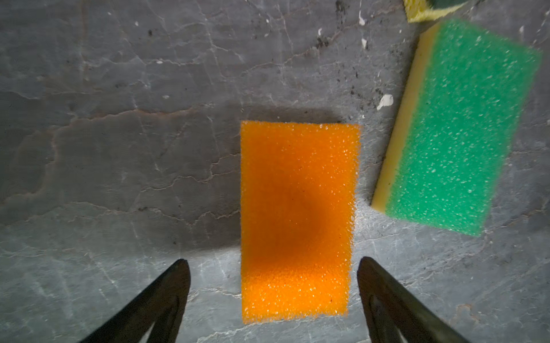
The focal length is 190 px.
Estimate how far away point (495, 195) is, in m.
0.150
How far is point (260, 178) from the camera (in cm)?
10.9
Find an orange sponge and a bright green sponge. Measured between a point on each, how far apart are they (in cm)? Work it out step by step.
Orange sponge: pixel (298, 160), depth ~ 11.1 cm
Bright green sponge: pixel (472, 72), depth ~ 11.5 cm
Offset in the image plane ~ 11.6 cm
Depth offset = 11.5 - 11.1 = 0.4 cm
Straight-line distance = sqrt(offset in the image plane**2 + depth offset**2) = sqrt(11.6**2 + 0.4**2) = 11.6 cm
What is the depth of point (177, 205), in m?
0.125
